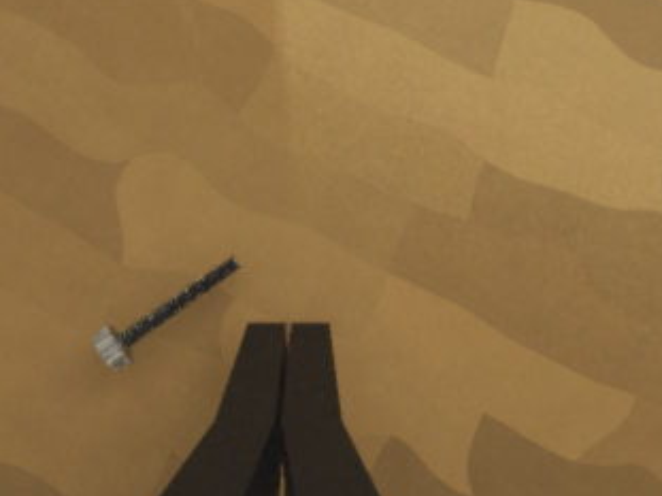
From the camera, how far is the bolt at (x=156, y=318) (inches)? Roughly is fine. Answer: Relative to the camera, the bolt at (x=156, y=318) sits at a depth of 6 inches.
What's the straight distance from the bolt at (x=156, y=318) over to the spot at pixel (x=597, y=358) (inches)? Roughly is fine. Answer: The vector from the bolt at (x=156, y=318) to the spot at pixel (x=597, y=358) has a length of 3 inches.
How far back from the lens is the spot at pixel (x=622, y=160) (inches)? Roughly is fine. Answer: In this image, the depth of the spot at pixel (x=622, y=160) is roughly 6 inches.
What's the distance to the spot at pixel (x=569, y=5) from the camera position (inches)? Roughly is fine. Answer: The scene depth at the spot at pixel (x=569, y=5) is 6 inches.
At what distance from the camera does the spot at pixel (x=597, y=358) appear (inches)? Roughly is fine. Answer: From the viewpoint of this photo, the spot at pixel (x=597, y=358) is 6 inches away.
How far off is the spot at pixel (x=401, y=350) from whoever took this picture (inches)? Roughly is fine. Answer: Looking through the camera, the spot at pixel (x=401, y=350) is about 6 inches away.
